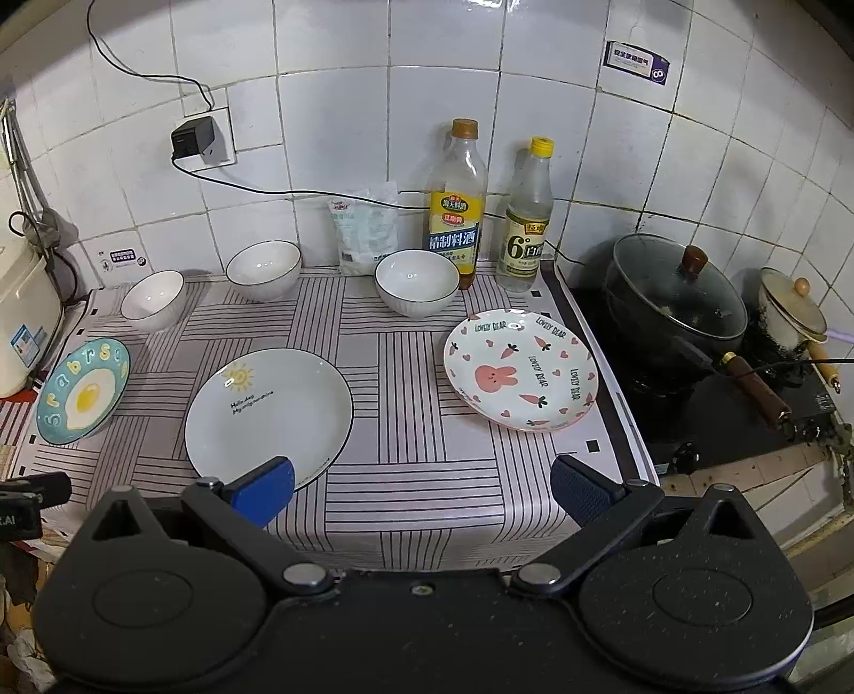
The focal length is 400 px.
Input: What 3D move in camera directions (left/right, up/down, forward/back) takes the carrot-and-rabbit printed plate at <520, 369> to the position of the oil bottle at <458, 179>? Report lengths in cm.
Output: left 8 centimetres / up 26 centimetres / back 2 centimetres
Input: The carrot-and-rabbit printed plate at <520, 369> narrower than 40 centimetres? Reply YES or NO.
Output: YES
